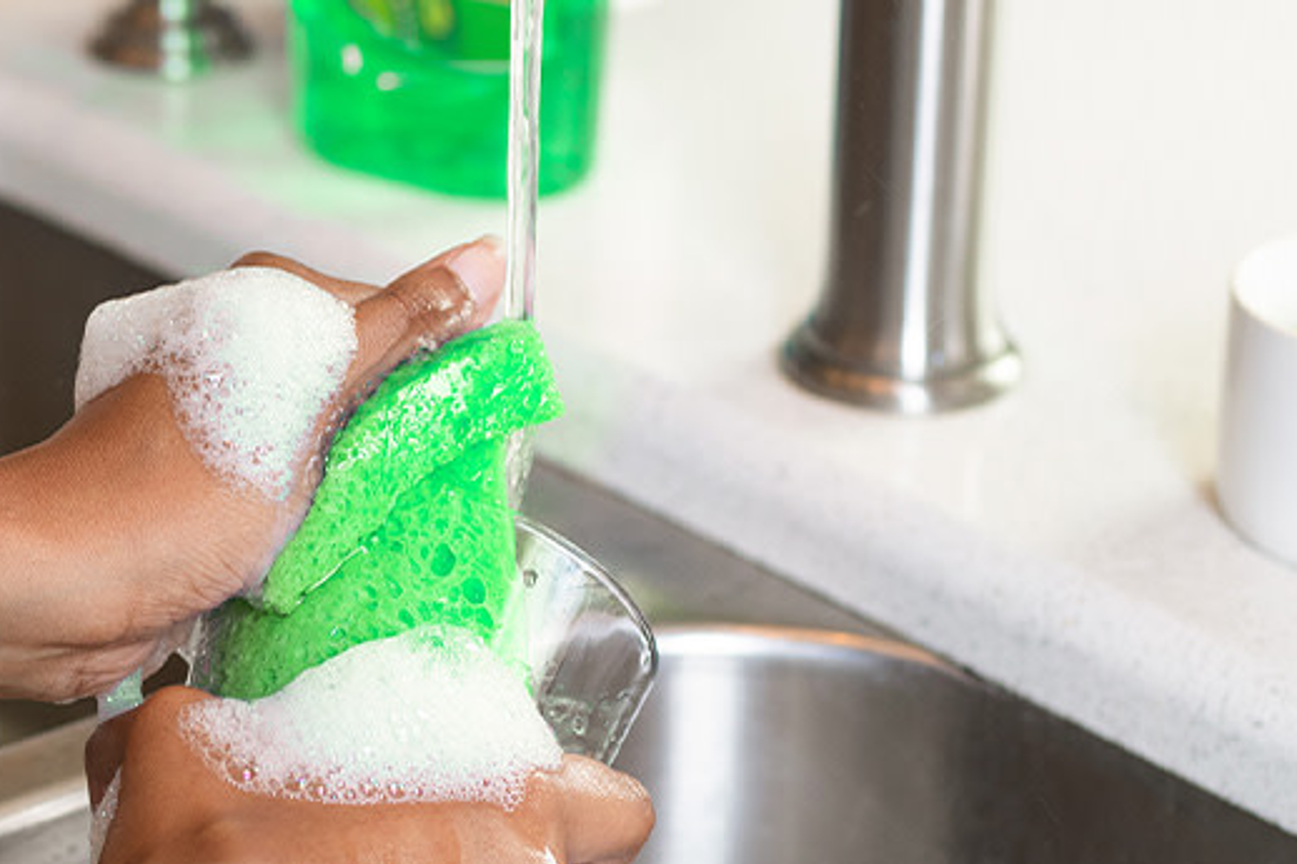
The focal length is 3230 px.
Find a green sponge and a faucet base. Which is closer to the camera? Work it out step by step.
Green sponge: at (396, 519), depth ≈ 68.2 cm
Faucet base: at (897, 386), depth ≈ 88.4 cm
Compare the depths: 68.2 < 88.4
Answer: green sponge
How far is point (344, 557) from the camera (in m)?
0.68
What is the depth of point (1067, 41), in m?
1.06
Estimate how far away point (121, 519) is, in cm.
69.6
